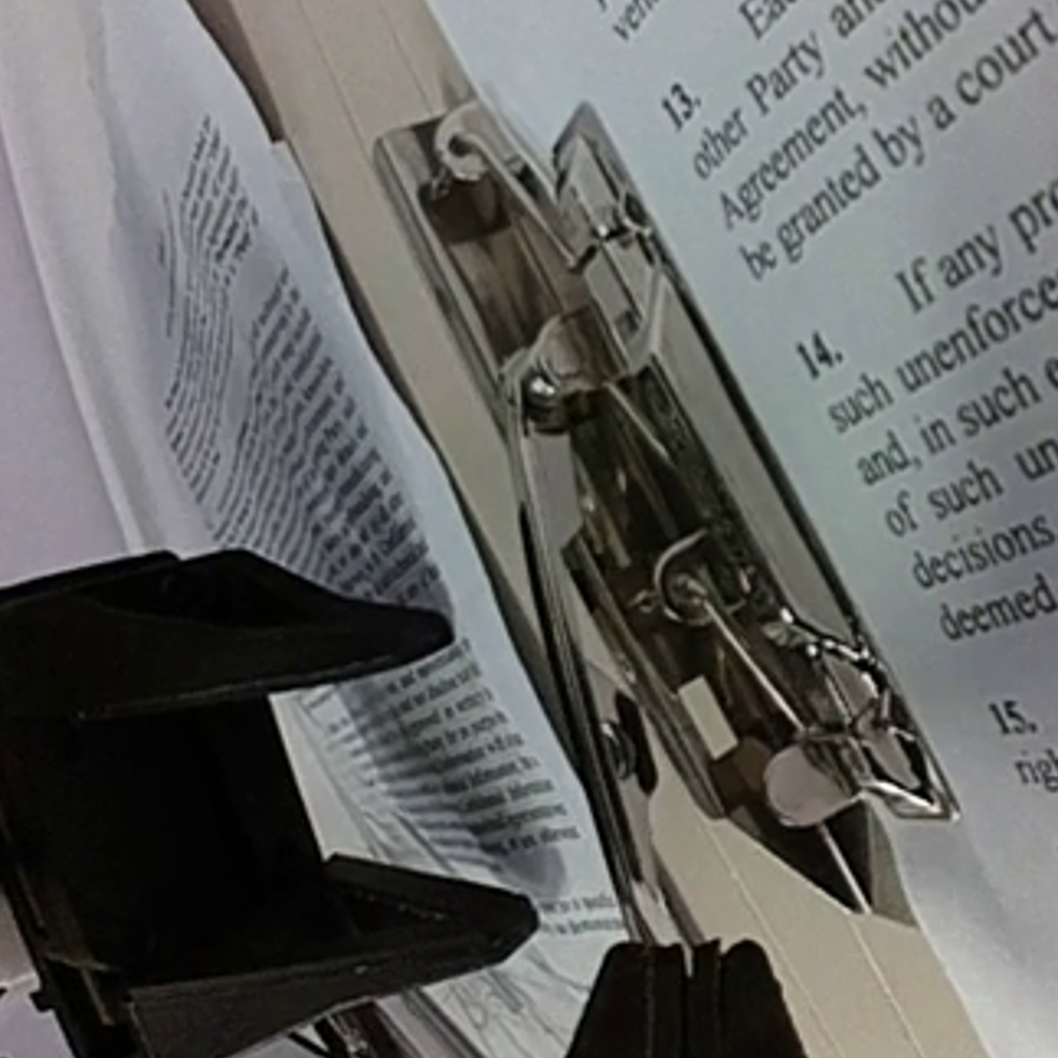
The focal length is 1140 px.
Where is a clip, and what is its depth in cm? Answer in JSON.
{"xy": [682, 568], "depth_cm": 10.9}
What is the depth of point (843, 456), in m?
0.088
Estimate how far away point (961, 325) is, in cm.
7.3
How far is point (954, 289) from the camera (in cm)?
7.3
